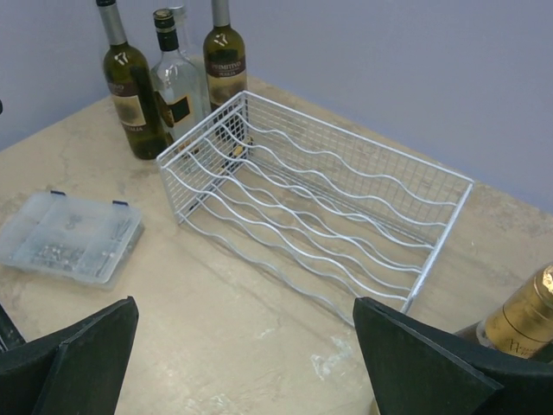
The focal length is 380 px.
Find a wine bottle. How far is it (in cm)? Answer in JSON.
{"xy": [176, 81], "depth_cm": 57.8}
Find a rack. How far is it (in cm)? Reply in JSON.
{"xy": [329, 207], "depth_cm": 64.4}
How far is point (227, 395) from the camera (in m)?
0.459
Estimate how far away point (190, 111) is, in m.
0.616
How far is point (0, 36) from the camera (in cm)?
69.8
